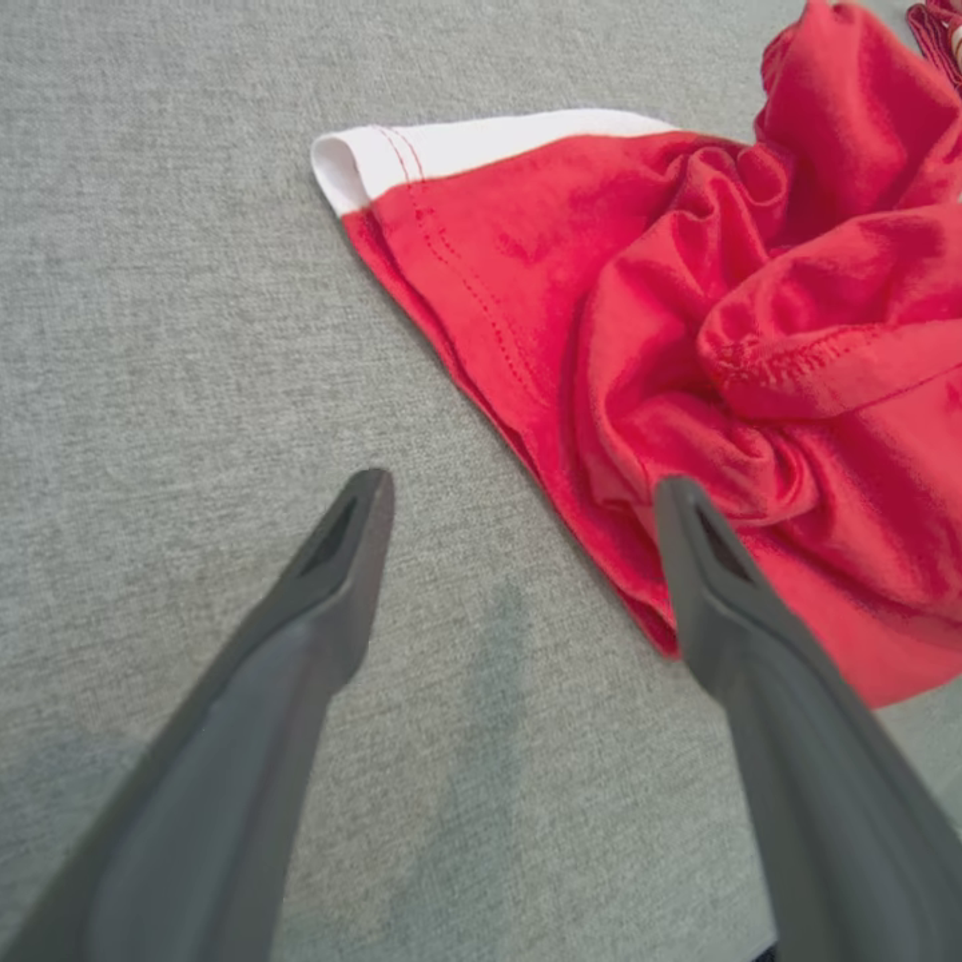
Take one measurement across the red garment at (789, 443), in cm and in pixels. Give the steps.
True span ≈ 18.2 cm
Edge pixels: (625, 114), (914, 692)
Apparent span = √((914 − 625)² + (692 − 114)²) = 646 px
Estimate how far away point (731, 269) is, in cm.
16.8
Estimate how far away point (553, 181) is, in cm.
17.0
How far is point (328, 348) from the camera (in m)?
0.144
